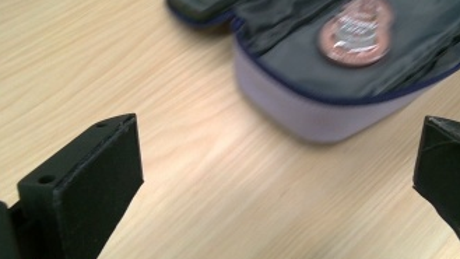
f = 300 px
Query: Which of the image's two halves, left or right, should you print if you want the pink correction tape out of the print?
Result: left
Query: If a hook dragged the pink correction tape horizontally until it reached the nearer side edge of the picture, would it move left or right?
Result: right
